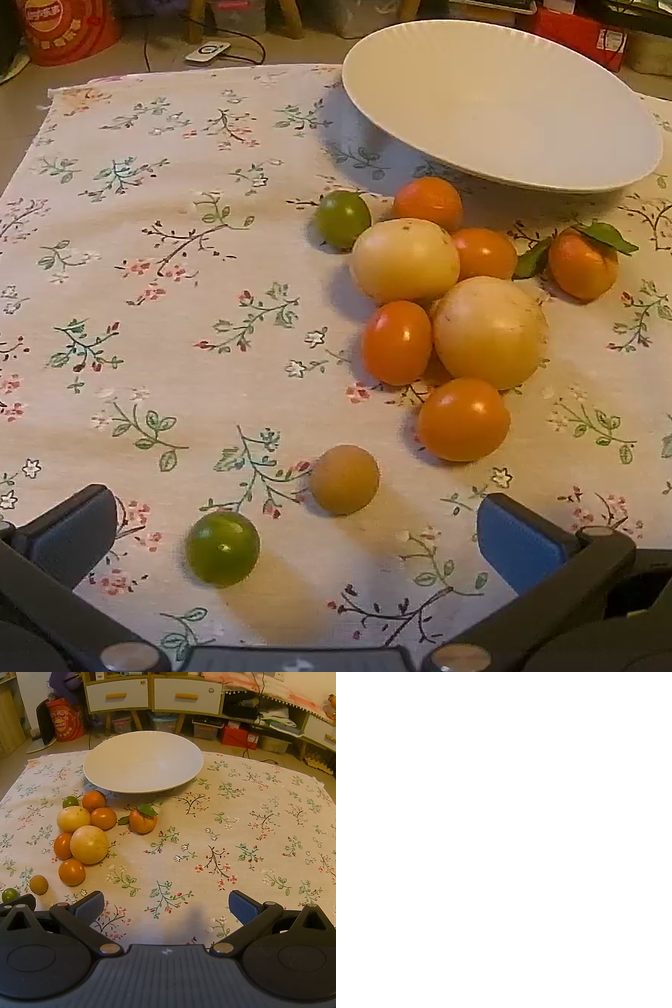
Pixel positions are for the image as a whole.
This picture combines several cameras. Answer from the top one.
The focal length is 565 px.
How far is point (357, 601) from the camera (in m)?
0.19
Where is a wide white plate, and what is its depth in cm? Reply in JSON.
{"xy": [502, 114], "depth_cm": 35.0}
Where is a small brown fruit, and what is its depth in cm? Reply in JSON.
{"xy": [343, 478], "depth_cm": 20.2}
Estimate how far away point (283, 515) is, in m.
0.21
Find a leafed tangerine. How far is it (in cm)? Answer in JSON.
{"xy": [583, 264], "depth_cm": 25.1}
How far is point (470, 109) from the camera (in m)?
0.35
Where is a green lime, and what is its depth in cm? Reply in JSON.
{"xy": [343, 218], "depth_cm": 27.6}
